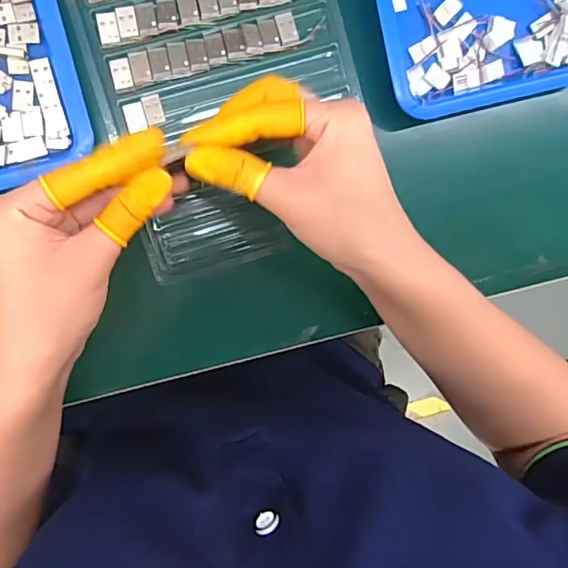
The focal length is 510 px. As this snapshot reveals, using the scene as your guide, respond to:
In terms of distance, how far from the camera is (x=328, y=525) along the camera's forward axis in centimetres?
22.0

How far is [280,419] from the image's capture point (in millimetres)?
280

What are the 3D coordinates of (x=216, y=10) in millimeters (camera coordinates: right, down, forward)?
(-43, -174, 307)

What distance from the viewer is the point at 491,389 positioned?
0.333m

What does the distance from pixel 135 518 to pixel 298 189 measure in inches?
6.63

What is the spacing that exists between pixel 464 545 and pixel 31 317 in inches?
8.30

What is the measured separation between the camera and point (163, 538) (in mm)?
222

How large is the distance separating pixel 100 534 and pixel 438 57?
1.130ft

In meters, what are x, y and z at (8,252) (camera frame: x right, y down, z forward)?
(-0.126, -0.015, 0.221)

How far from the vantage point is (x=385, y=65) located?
324mm

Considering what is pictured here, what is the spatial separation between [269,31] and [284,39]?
0.011 meters

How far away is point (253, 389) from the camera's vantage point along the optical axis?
1.043ft

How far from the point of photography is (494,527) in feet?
0.797

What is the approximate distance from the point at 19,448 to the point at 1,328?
63 millimetres

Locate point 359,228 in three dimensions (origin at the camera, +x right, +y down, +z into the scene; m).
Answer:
(0.034, -0.028, 0.246)

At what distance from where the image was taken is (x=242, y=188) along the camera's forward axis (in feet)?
0.822

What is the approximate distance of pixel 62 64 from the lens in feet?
0.908
